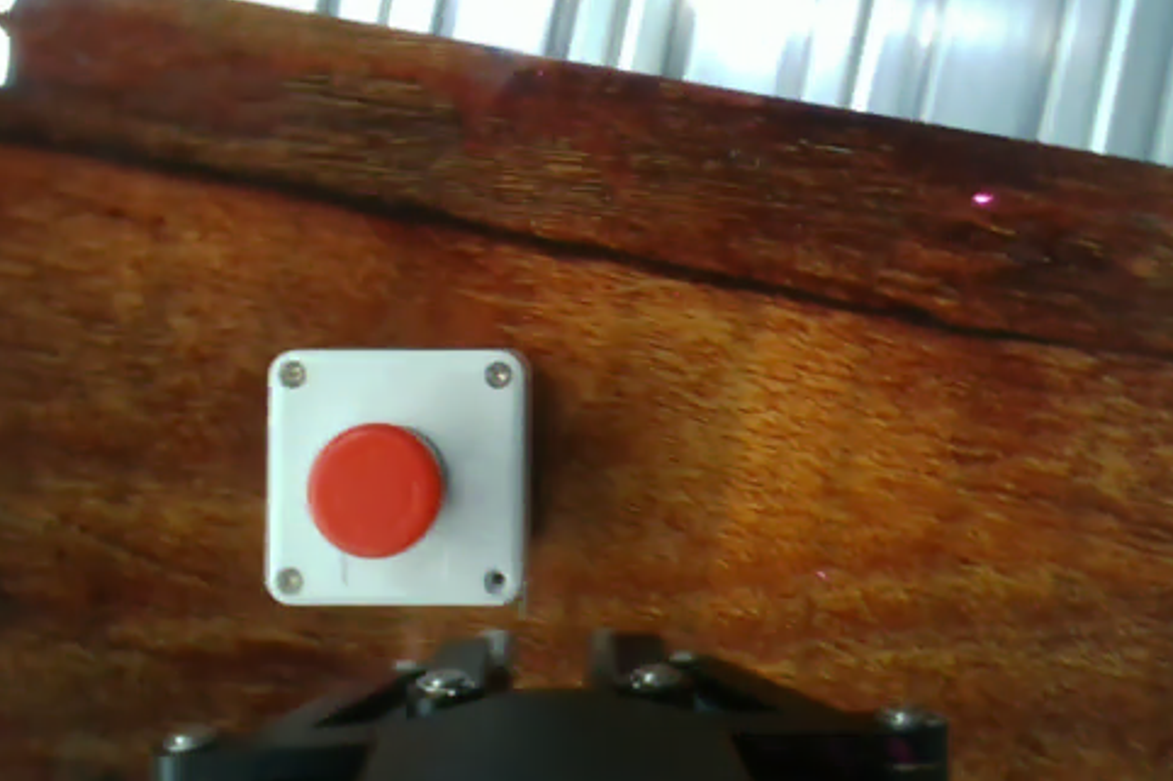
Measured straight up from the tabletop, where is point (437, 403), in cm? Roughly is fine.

7 cm.

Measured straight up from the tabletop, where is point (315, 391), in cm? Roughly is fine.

7 cm.

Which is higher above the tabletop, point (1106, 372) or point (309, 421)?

Point (309, 421).

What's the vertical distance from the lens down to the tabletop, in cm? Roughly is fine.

37 cm.

